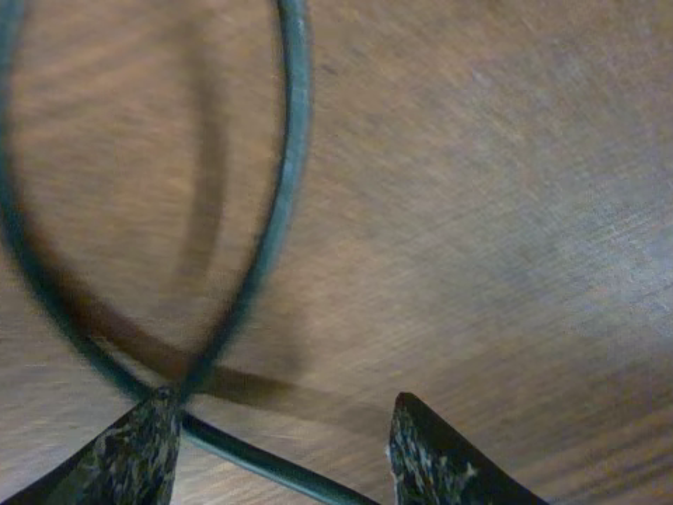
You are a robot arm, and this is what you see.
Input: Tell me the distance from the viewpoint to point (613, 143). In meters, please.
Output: 0.129m
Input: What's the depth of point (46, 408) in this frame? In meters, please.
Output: 0.116m
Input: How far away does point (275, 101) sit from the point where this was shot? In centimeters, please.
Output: 11.8cm
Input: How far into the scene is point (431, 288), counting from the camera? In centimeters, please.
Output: 12.6cm
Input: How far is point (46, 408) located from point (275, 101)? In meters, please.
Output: 0.103m
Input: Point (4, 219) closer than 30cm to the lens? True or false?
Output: True
